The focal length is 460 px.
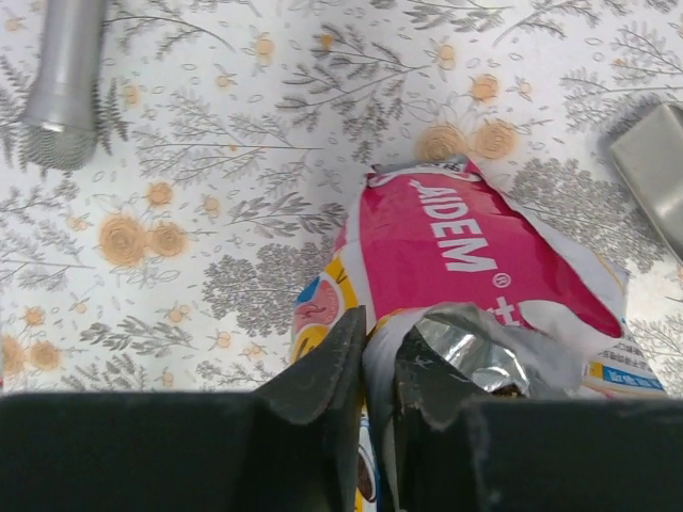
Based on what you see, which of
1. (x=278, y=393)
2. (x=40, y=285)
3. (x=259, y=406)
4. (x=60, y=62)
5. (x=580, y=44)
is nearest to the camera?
(x=259, y=406)

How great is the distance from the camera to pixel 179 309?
1.362 ft

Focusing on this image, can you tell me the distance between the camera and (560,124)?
330mm

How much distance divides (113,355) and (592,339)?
16.29 inches

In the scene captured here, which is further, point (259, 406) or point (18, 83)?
point (18, 83)

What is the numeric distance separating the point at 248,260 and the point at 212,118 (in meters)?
0.12

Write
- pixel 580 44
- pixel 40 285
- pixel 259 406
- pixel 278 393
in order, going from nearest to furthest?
1. pixel 259 406
2. pixel 278 393
3. pixel 580 44
4. pixel 40 285

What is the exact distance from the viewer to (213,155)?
38.3cm

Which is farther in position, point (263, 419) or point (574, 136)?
point (574, 136)

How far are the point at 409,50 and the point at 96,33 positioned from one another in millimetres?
242

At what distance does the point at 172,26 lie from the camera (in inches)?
14.51

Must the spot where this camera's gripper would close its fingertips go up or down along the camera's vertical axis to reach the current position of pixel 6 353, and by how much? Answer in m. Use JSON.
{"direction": "down", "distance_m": 0.072}

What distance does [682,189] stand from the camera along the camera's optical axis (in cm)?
31.5

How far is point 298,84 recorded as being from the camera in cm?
36.0

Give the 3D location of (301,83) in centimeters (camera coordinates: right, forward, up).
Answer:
(-3.0, 35.9, 13.3)

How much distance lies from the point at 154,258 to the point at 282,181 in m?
0.13

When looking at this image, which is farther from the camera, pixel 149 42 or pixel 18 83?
pixel 18 83

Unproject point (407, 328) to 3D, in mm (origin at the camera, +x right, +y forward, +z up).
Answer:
(17, 119, -19)

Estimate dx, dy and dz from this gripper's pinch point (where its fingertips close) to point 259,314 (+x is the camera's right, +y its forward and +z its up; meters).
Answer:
(-0.081, 0.254, -0.030)

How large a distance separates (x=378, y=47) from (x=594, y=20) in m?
0.16

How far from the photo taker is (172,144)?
0.39 meters

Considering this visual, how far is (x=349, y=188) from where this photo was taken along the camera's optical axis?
0.37m

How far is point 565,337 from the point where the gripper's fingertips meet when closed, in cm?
6.8

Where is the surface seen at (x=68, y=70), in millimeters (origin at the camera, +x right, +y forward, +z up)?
(-201, 357, 137)

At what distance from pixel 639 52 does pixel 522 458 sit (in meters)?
0.38

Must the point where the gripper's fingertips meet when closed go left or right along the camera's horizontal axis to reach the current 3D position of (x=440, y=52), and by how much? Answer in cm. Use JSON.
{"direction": "right", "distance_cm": 6.2}

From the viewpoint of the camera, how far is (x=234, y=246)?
1.295ft
